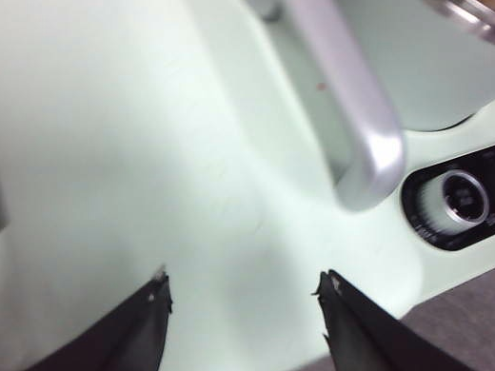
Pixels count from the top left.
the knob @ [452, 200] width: 3.8 cm
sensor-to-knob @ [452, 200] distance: 23.8 cm
